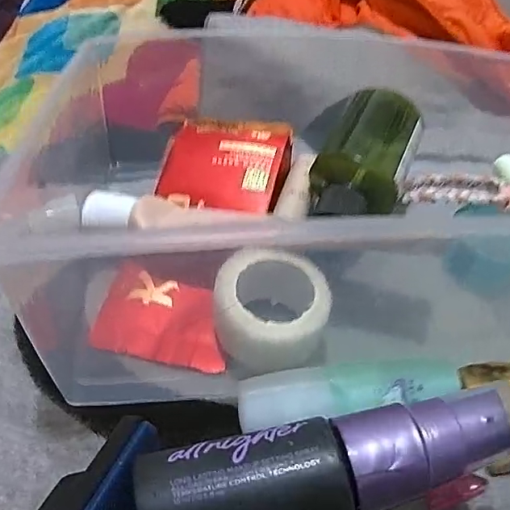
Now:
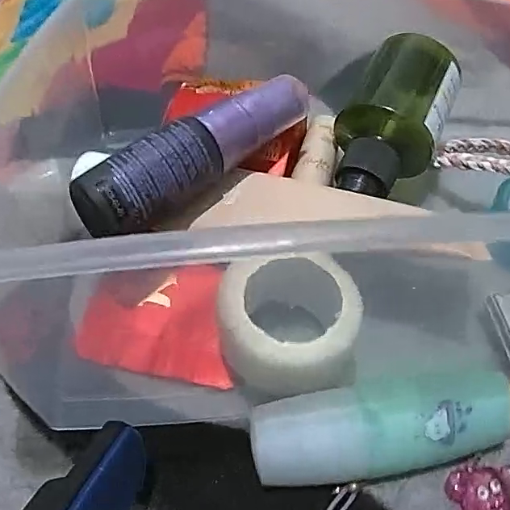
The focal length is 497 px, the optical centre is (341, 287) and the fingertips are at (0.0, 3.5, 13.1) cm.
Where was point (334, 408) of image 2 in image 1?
[307, 382]
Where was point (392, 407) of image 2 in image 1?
[355, 383]
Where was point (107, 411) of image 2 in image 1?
[118, 392]
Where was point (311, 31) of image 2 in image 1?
[294, 77]
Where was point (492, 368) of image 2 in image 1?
[442, 357]
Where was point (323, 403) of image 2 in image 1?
[298, 378]
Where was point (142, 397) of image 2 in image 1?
[147, 380]
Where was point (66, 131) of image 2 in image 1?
[79, 159]
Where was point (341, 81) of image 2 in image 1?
[320, 124]
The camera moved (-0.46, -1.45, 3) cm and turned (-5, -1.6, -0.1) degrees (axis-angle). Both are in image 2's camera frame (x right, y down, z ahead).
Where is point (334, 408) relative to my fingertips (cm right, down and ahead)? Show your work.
In image 1: (307, 382)
Lens distortion: small
With the camera's turn undone = (307, 382) rotated by (5, 1.6, 0.1) degrees = (321, 338)
Disparity in y = 338 - 408 = -70 px
Pixels from centre = 338 - 287 = 51 px
Depth = (focal length * move down - pixels from centre * move ahead) / disparity = (497 * (-1.45) - 51 * 3) / (-70) = (-720.65 - 153) / (-70) = -873.65 / (-70) = 12.5 cm
Right of the camera = (x - centre x) * depth / focal length = (334 - 341) * 12.5 / 497 = -0.2 cm
Down from the camera = (y - centre y) * depth / focal length = (408 - 287) * 12.5 / 497 = 3.0 cm
From the fingertips = (right, down, depth) - fingertips = (-0.2, 3.0, 12.5) - (0.0, 3.5, 13.1) = (-0.2, -0.5, -0.6) cm
Between the fingers? yes
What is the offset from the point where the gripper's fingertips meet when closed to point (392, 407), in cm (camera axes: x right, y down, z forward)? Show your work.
In image 1: (355, 383)
Lens distortion: small
With the camera's turn undone = (355, 383) rotated by (5, 1.6, 0.1) degrees = (369, 339)
Disparity in y = 339 - 407 = -68 px
Pixels from centre = 339 - 287 = 52 px
Depth = (focal length * move down - pixels from centre * move ahead) / disparity = (497 * (-1.45) - 52 * 3) / (-68) = (-720.65 - 156) / (-68) = -876.65 / (-68) = 12.9 cm
Right of the camera = (x - centre x) * depth / focal length = (392 - 341) * 12.9 / 497 = 1.3 cm
Down from the camera = (y - centre y) * depth / focal length = (407 - 287) * 12.9 / 497 = 3.1 cm
From the fingertips = (right, down, depth) - fingertips = (1.3, 3.1, 12.9) - (0.0, 3.5, 13.1) = (1.3, -0.4, -0.2) cm
Between the fingers? yes
